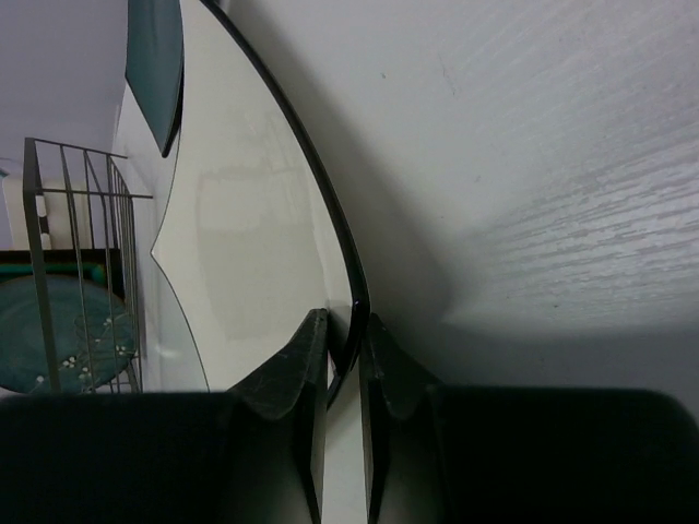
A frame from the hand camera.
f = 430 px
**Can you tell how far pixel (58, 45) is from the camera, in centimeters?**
51.8cm

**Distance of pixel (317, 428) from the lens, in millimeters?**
92mm

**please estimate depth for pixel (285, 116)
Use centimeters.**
17.7cm

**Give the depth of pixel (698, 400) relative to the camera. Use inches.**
3.0in

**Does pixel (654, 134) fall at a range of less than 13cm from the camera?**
Yes

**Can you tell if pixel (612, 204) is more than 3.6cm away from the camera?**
Yes

